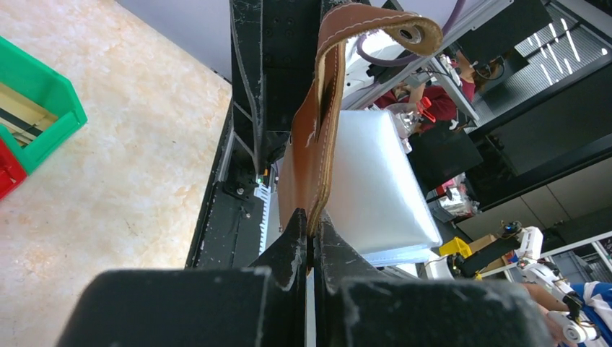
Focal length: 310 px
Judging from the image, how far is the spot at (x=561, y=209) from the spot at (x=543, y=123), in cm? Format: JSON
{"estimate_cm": 115.4}
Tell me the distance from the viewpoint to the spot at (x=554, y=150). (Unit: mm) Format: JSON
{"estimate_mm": 3968}
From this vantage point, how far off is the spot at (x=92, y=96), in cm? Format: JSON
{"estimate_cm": 51.6}
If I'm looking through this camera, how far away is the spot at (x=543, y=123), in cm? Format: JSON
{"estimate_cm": 414.2}
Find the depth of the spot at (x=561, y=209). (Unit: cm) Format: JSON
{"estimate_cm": 388.2}
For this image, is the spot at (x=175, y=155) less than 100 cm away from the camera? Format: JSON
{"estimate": true}
